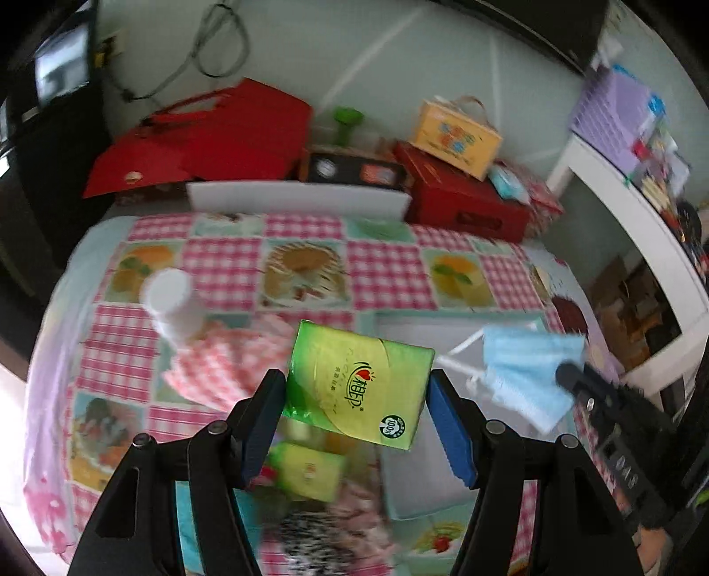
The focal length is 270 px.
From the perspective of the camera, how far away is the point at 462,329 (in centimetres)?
35.4

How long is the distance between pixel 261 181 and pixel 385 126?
1.355 feet

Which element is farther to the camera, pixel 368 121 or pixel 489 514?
pixel 368 121

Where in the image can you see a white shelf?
[629, 212]

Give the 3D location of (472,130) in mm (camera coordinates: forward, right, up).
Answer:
(484, 271, 399)

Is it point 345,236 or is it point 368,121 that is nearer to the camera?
point 345,236

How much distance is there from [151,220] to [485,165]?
70.3 centimetres

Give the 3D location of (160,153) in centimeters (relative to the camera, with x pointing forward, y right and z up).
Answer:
(38.0, -38.7, 30.5)

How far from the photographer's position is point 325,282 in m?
0.358

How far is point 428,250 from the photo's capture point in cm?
43.3

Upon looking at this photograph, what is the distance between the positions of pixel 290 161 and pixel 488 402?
466 millimetres

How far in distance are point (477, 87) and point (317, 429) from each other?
833mm

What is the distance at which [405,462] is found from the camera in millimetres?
245

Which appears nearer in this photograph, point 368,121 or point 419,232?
point 419,232

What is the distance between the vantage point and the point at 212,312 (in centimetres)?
30.3

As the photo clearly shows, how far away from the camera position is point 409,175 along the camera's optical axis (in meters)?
0.463

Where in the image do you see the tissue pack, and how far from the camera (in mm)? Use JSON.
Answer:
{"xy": [359, 380], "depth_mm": 112}

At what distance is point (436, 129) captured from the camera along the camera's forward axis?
528mm

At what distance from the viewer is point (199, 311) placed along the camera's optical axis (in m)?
0.227
